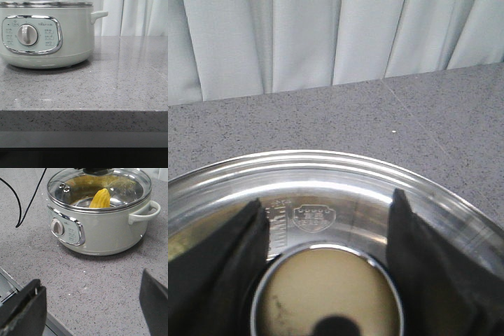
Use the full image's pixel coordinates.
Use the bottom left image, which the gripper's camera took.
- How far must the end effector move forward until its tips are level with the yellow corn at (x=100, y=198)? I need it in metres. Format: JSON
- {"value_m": 0.382}
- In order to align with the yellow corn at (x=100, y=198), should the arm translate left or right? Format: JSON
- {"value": "right"}
